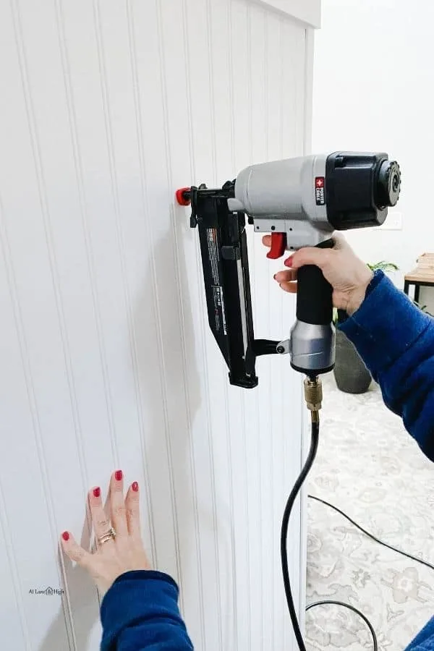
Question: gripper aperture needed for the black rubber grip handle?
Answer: 4.2 cm

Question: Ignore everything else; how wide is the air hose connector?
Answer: 2.2 cm

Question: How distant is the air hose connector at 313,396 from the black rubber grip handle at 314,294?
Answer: 14.0 cm

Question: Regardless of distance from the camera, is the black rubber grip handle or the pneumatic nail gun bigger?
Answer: the pneumatic nail gun

